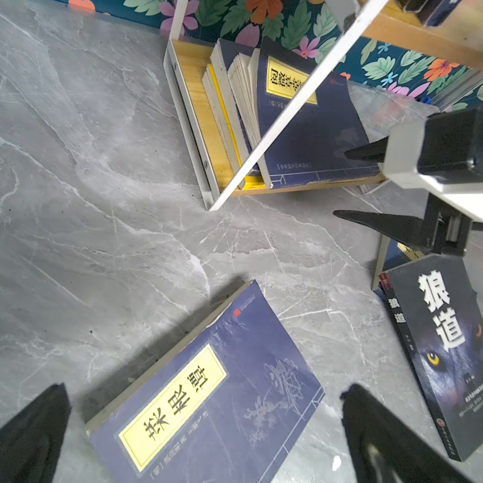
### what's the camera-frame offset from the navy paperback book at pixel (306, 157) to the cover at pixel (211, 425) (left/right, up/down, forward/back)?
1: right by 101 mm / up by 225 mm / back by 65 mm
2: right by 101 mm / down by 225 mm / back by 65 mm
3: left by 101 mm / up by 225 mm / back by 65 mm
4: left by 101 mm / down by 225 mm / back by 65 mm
4

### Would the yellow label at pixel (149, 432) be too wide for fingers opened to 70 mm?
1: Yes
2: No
2

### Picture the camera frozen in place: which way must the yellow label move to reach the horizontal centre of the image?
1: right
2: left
1

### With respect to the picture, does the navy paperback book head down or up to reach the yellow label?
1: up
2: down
2

